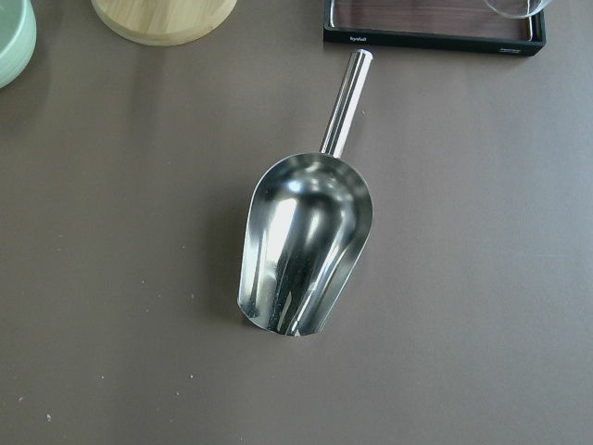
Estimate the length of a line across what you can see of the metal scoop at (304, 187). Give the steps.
Actual span ≈ 8.8 cm
Edge pixels: (260, 179), (371, 201)
Apparent span = √((371 - 260)² + (201 - 179)²) = 113 px
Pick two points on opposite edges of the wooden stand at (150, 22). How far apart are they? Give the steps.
Actual span ≈ 11.0 cm
Edge pixels: (105, 22), (220, 22)
Apparent span = 220 - 105 = 115 px
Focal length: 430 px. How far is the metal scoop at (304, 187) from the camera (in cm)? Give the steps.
Distance from the camera = focal length · actual span / apparent span = 430 · 8.8 / 113 = 33.5 cm
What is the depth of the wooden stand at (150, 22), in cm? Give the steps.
Distance from the camera = focal length · actual span / apparent span = 430 · 11.0 / 115 = 41.1 cm
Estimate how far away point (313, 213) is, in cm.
35.2
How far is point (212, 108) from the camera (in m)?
0.397
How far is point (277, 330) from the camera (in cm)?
34.0
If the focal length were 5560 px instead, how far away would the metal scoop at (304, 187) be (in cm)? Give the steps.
Distance from the camera = focal length · actual span / apparent span = 5560 · 8.8 / 113 = 433.0 cm
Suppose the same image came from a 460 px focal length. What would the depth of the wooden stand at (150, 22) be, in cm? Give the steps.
Distance from the camera = focal length · actual span / apparent span = 460 · 11.0 / 115 = 44.0 cm
